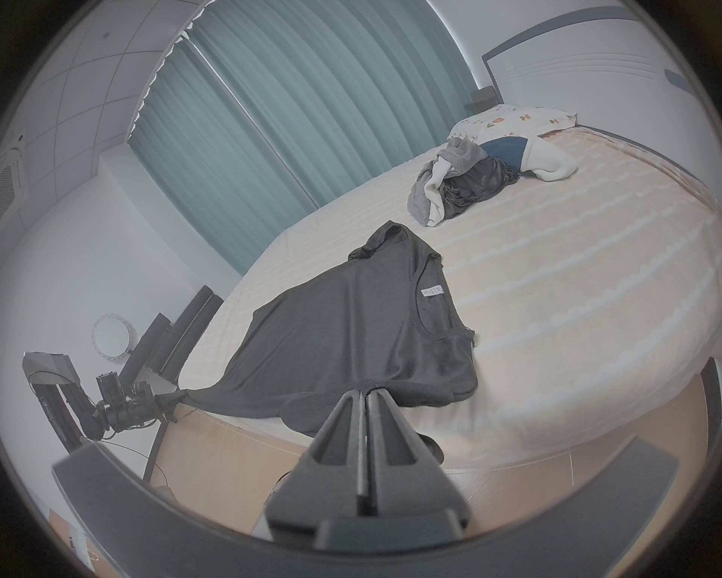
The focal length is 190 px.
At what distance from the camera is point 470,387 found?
0.17m

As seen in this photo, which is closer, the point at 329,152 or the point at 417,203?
the point at 417,203

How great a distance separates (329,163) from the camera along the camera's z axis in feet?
4.87

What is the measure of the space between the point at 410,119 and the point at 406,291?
1605 millimetres

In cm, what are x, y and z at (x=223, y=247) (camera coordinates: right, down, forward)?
(-182.5, -55.8, 222.9)

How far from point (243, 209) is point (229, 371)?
1986mm

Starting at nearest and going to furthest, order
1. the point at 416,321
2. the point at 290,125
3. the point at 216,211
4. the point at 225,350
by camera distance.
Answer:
the point at 416,321 < the point at 225,350 < the point at 290,125 < the point at 216,211

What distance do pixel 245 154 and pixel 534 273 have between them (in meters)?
2.19

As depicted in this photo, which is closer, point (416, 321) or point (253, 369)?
point (416, 321)

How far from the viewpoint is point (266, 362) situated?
407 millimetres

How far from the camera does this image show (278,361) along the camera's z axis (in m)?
0.39

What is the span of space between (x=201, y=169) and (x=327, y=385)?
8.293ft

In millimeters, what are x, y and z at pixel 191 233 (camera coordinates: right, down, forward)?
(-2196, -721, 1976)

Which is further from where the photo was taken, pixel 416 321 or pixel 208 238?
pixel 208 238

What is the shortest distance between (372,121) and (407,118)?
10.91 inches

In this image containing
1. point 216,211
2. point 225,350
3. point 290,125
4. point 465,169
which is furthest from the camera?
point 216,211

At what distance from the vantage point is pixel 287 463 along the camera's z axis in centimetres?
61.6

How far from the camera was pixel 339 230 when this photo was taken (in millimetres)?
779

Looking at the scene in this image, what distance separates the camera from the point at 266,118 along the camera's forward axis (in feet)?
3.99

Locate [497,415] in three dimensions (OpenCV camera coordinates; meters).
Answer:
(0.137, 0.126, 0.150)

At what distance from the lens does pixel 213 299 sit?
83.97 inches

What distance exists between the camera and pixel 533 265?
0.23 metres

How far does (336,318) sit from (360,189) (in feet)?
3.56
